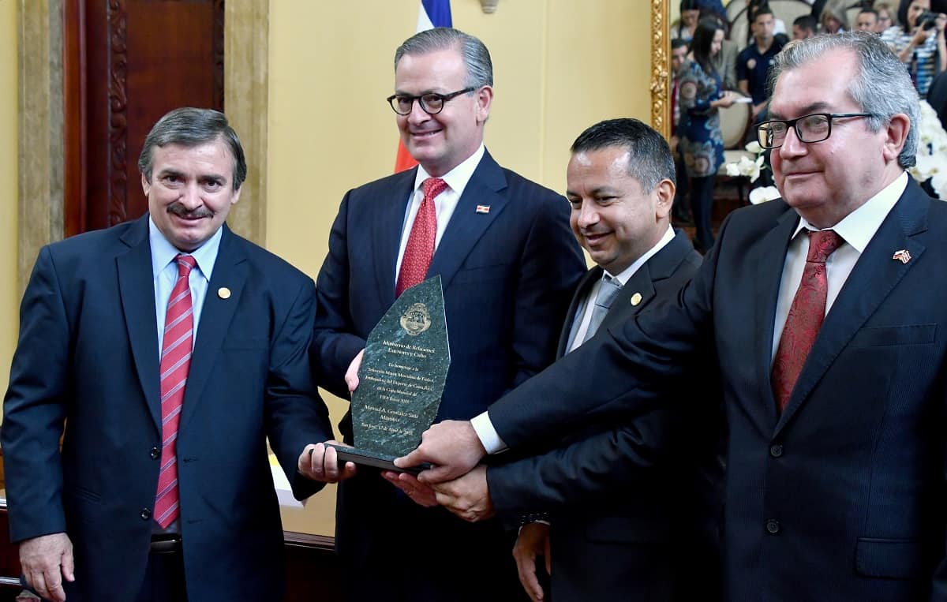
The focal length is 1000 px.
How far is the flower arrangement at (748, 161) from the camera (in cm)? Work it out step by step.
Edges: (724, 165), (769, 165)
Actual size ~ 14.4 cm
Size in the image = 769 - 724 = 45 px
Depth = focal length * actual size / size in the image = 1000 * 14.4 / 45 = 320.0 cm
